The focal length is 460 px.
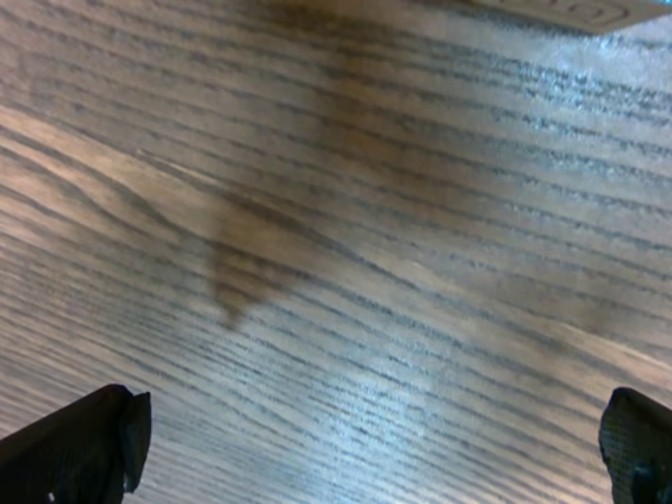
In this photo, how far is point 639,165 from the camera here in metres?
0.10

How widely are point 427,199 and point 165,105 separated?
6.5 centimetres

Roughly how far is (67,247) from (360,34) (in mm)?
93

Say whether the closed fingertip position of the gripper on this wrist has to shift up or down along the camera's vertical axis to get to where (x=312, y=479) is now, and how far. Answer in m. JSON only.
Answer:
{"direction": "down", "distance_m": 0.034}

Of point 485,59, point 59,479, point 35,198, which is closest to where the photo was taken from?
point 59,479

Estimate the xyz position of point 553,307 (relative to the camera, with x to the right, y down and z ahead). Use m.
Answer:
(0.053, 0.014, 0.108)

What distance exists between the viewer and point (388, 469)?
13.0 cm

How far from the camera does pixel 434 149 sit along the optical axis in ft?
0.33

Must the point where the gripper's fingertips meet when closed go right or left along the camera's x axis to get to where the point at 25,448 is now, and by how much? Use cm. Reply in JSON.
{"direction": "left", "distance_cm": 5.0}

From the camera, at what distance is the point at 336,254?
0.11m

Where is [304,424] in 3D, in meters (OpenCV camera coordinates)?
(-0.009, 0.049, 0.130)

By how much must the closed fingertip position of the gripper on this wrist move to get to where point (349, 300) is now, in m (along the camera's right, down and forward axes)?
(-0.001, -0.022, 0.021)

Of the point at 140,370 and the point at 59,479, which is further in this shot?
the point at 140,370

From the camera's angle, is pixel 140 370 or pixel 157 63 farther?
pixel 140 370

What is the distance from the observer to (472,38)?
93 mm

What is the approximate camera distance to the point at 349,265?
113 mm

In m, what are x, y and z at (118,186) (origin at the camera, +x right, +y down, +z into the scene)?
(-0.054, -0.016, 0.116)

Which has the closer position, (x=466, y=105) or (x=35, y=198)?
(x=466, y=105)

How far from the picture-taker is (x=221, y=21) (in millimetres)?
101

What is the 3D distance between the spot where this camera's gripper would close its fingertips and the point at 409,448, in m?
0.04

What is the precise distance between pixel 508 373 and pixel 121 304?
4.15 inches

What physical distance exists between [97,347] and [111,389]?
0.166 ft

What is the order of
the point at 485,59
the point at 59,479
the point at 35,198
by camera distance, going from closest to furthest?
the point at 59,479 → the point at 485,59 → the point at 35,198

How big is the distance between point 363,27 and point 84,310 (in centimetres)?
10.5

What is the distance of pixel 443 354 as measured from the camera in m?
0.12

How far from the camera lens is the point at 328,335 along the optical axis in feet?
0.39

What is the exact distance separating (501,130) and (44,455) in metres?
0.10
